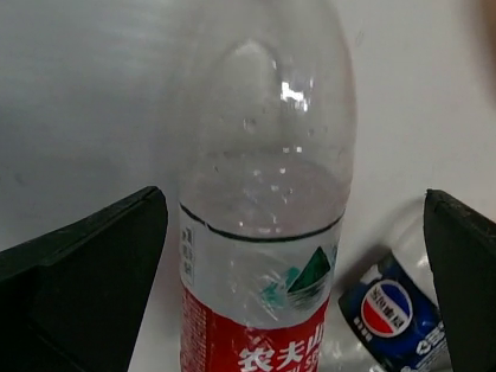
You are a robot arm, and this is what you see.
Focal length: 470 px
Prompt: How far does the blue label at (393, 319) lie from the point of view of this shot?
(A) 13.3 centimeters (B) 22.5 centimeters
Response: (B) 22.5 centimeters

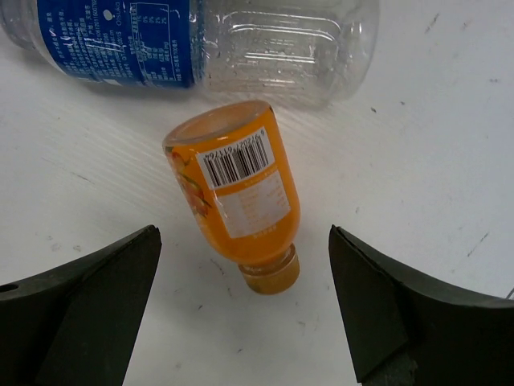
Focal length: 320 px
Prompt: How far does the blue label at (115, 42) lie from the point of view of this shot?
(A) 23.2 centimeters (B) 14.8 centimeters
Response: (B) 14.8 centimeters

